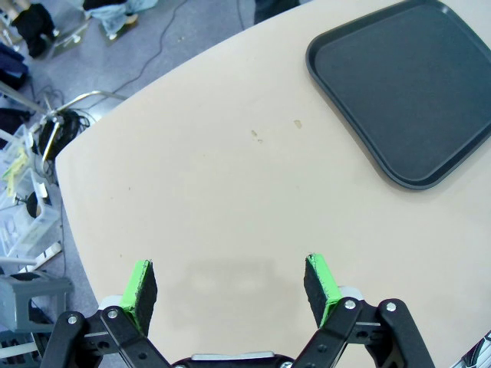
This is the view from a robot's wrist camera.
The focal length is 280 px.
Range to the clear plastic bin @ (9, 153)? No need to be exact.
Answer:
approximately 144 cm
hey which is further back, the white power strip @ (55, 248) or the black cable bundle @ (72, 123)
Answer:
the black cable bundle
